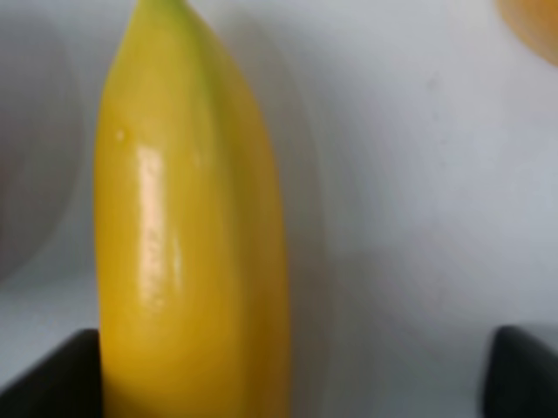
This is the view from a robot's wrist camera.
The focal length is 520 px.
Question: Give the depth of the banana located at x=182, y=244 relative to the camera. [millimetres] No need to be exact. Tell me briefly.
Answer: It's 82 millimetres away.

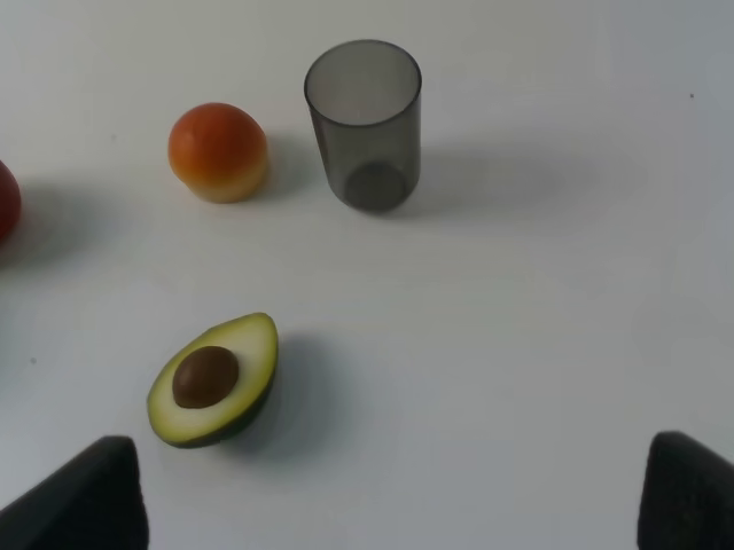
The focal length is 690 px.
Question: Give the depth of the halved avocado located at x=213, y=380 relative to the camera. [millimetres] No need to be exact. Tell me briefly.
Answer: It's 373 millimetres away.

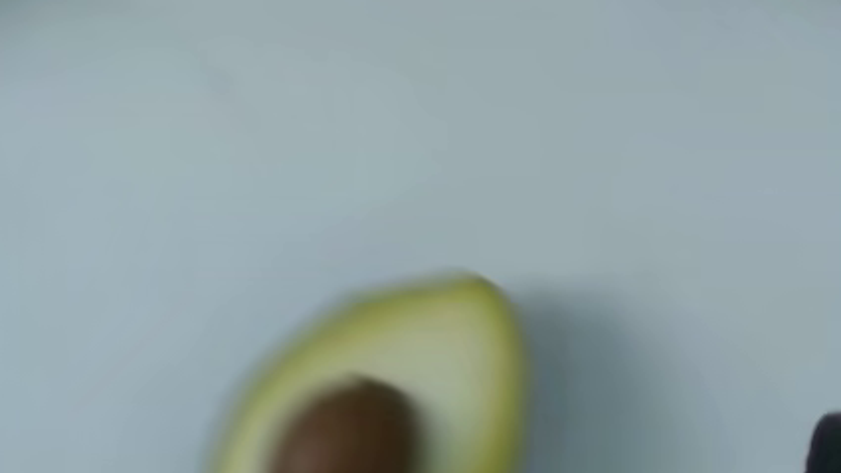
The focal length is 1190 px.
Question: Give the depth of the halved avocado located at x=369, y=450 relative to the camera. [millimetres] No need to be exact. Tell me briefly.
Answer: It's 258 millimetres away.

